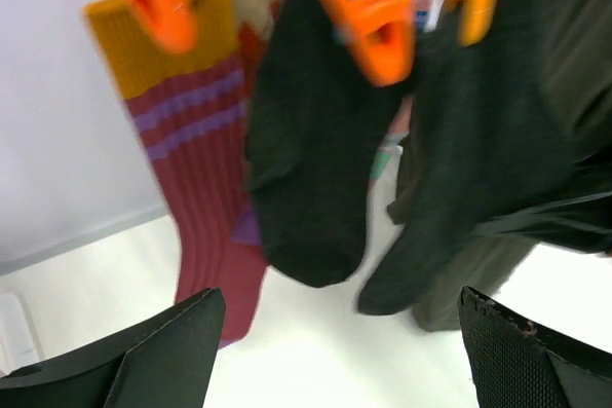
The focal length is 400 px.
From the wrist camera view, is the orange clip located at [375, 25] on the gripper's left side? Nope.
How far ahead of your fingertips is the orange clip located at [375, 25], counting only the way the gripper faces? 6.7 cm.
